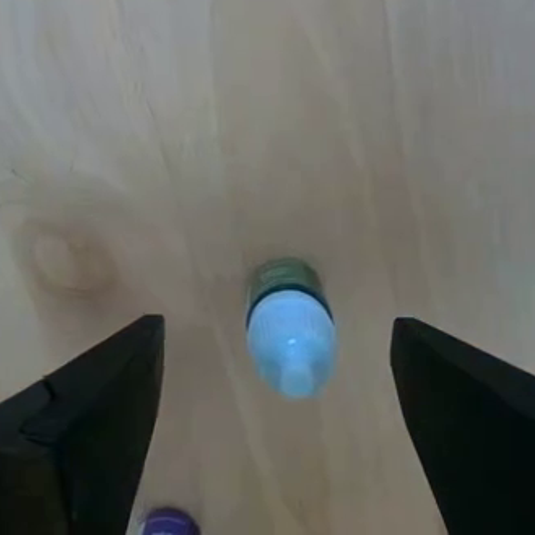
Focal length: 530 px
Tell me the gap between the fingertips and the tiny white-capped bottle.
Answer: 0.3 in
